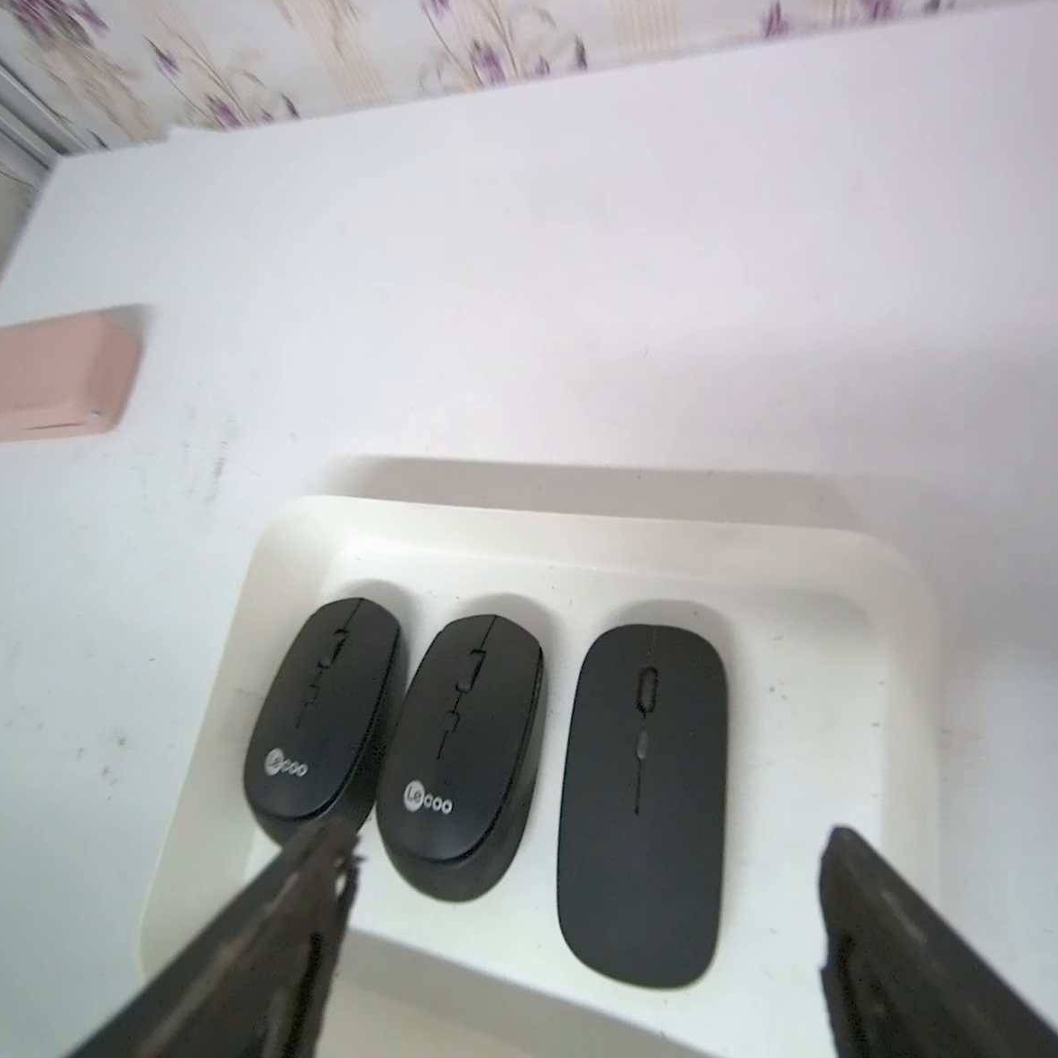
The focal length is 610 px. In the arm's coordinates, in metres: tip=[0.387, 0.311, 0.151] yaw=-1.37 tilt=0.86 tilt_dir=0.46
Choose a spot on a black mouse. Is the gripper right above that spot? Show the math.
Black mouse: at (647, 744)
Going straight down, the gripper lands at: (674, 806)
Error right in the picture ≈ -0.008 m
Error up in the picture ≈ 0.019 m
Picture right, in the arm's axes = (cos(yaw), sin(yaw)) = (cos(-1.37), sin(-1.37)) = (0.199, -0.980)
Picture up, in the arm's axes = (-sin(yaw), cos(yaw)) = (0.980, 0.199)
Move = error right · picture right + error up · picture up = -0.008 · (0.199, -0.980) + 0.019 · (0.980, 0.199) = (0.017, 0.012) m
Target = tip + move = (0.387, 0.311) + (0.017, 0.012) = (0.404, 0.323) m
Distance to move = √(0.017² + 0.012²) = 0.021 m
Lined up (within 0.02 m)? 0.021 ≥ 0.02, so no
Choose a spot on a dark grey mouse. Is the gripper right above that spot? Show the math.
Dark grey mouse: at (317, 744)
Going straight down, the gripper lands at: (674, 806)
Error right in the picture ≈ -0.141 m
Error up in the picture ≈ 0.018 m
Picture right, in the arm's axes = (cos(yaw), sin(yaw)) = (cos(-1.37), sin(-1.37)) = (0.199, -0.980)
Picture up, in the arm's axes = (-sin(yaw), cos(yaw)) = (0.980, 0.199)
Move = error right · picture right + error up · picture up = -0.141 · (0.199, -0.980) + 0.018 · (0.980, 0.199) = (-0.010, 0.142) m
Target = tip + move = (0.387, 0.311) + (-0.010, 0.142) = (0.377, 0.453) m
Distance to move = √((-0.010)² + 0.142²) = 0.142 m
Lined up (within 0.02 m)? 0.142 ≥ 0.02, so no
